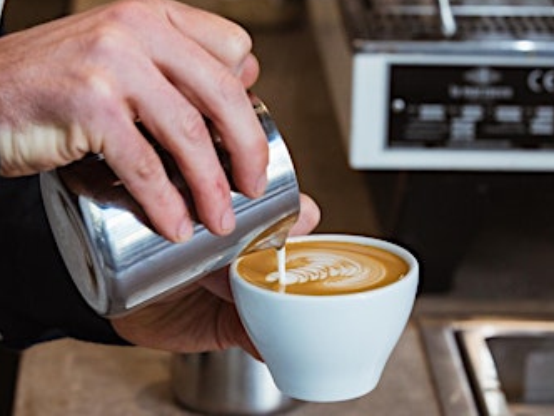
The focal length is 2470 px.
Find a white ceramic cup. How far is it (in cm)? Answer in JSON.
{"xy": [327, 329], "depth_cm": 122.2}
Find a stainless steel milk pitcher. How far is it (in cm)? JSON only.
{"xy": [137, 248], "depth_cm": 116.5}
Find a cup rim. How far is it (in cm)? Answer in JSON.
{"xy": [339, 239], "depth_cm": 133.8}
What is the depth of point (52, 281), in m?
1.508
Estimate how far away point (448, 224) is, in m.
1.951
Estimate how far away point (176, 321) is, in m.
1.457
